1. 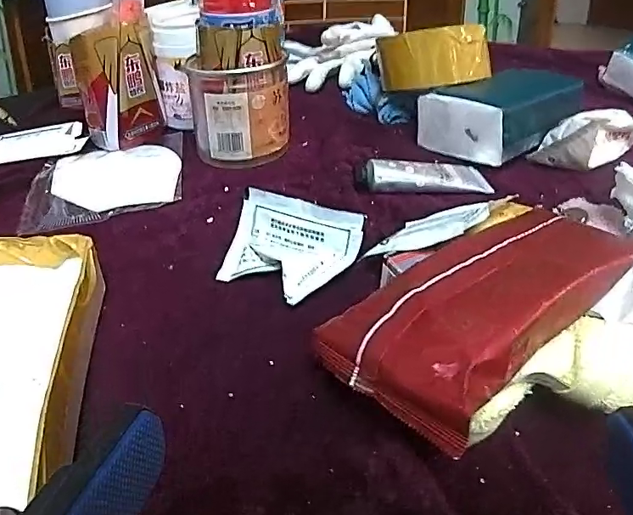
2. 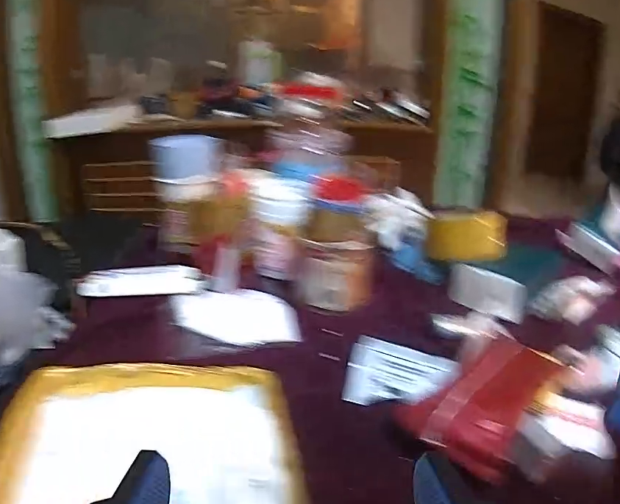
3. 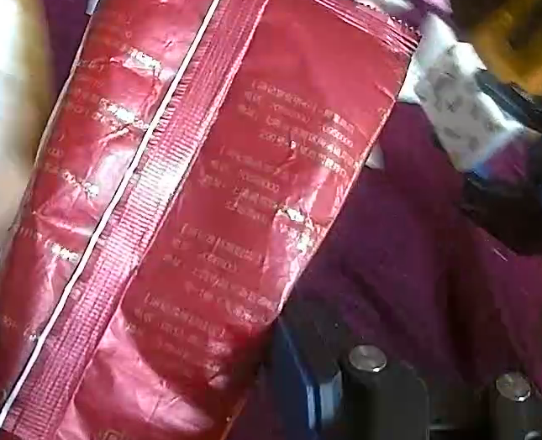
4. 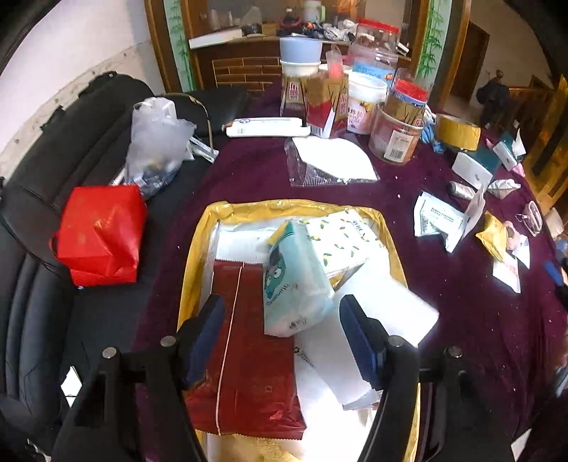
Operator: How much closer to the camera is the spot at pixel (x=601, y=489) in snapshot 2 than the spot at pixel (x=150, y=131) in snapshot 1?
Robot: 0.177 meters.
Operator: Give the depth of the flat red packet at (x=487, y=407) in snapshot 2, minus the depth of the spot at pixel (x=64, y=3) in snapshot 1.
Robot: -0.110 meters.
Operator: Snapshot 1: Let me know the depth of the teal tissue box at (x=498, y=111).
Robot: Approximately 0.346 meters.
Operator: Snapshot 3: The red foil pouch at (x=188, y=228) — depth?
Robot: Approximately 0.097 meters.
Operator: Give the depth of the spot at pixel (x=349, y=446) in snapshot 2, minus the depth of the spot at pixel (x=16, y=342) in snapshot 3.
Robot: 0.223 meters.
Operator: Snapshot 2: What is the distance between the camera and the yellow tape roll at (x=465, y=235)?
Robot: Approximately 0.521 meters.
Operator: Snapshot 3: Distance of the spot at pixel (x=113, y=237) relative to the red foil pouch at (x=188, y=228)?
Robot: Approximately 0.014 meters.
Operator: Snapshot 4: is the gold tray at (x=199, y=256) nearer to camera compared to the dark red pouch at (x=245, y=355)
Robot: No.
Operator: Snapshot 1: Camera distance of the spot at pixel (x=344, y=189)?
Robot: Approximately 0.365 meters.
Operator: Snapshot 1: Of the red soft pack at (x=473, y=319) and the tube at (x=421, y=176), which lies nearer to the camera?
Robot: The red soft pack.
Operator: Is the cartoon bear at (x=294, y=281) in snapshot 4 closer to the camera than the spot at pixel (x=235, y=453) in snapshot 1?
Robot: Yes.
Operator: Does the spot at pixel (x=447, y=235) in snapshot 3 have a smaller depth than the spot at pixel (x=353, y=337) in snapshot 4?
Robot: No.
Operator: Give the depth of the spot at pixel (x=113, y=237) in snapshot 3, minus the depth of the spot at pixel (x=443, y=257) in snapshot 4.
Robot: -0.134 meters.
